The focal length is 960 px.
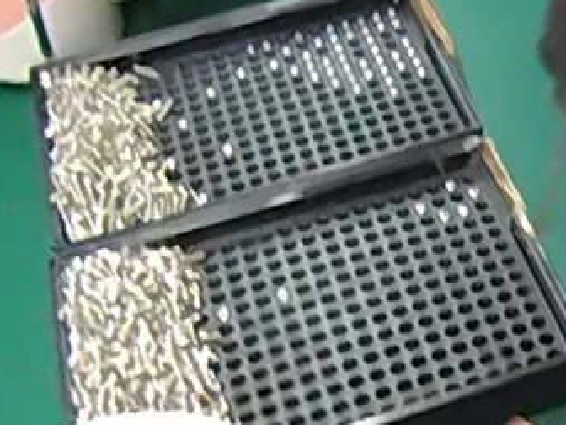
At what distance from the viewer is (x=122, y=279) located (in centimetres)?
29.2

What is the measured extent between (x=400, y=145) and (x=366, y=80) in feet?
0.110

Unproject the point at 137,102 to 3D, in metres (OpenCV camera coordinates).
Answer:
(-0.047, -0.037, 0.350)

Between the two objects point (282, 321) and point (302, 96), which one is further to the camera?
point (302, 96)

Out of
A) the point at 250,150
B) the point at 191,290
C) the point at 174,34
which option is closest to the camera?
the point at 191,290

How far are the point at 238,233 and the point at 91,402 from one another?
0.224 ft

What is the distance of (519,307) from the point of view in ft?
0.873

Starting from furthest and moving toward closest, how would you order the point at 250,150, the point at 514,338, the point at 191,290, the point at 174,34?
the point at 174,34, the point at 250,150, the point at 191,290, the point at 514,338

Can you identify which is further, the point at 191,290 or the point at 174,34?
the point at 174,34

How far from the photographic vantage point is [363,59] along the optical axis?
34.7 centimetres

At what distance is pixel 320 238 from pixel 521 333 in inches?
2.75

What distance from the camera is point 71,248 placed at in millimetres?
300

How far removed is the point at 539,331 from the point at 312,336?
0.064m

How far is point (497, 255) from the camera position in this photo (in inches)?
11.01

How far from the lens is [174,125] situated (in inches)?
13.42

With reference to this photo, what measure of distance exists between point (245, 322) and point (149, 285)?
3.0cm

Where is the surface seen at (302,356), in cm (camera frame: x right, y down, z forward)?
(0.6, 4.0, 27.0)

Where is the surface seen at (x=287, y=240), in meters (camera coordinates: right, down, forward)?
(0.002, 0.009, 0.299)

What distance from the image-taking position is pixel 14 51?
376 mm

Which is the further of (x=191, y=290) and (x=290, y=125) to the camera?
(x=290, y=125)

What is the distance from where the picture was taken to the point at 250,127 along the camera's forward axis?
335 millimetres

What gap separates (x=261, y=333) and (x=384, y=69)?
0.114 metres

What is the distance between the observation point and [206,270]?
11.66 inches
